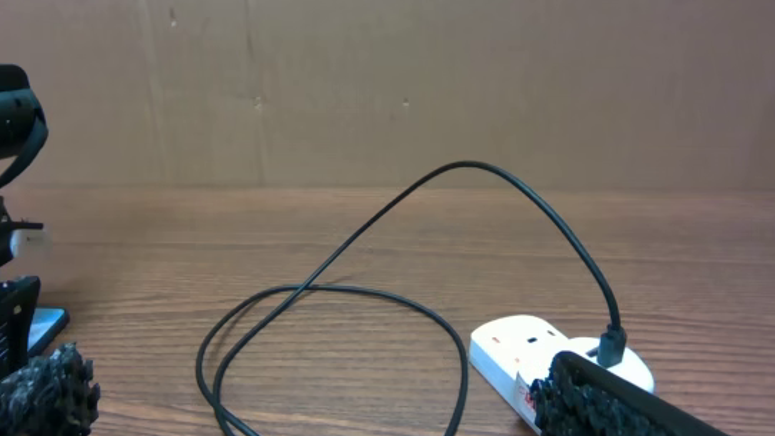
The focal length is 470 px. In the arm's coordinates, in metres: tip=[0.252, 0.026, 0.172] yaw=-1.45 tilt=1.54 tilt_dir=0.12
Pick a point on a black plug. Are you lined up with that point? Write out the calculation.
Black plug: at (611, 346)
Spot straight below the gripper: below the picture
Offset right in the picture ≈ 0.152 m
Offset up in the picture ≈ 0.122 m
Picture right, in the arm's axes = (cos(yaw), sin(yaw)) = (cos(-1.45), sin(-1.45)) = (0.121, -0.993)
Picture up, in the arm's axes = (-sin(yaw), cos(yaw)) = (0.993, 0.121)
Move = offset right × picture right + offset up × picture up = 0.152 × (0.121, -0.993) + 0.122 × (0.993, 0.121) = (0.140, -0.136) m
New position = tip + move = (0.252, 0.026) + (0.140, -0.136) = (0.392, -0.110) m
Distance to move = √(0.140² + (-0.136)²) = 0.195 m
Lined up (within 0.02 m)? 0.195 ≥ 0.02, so no
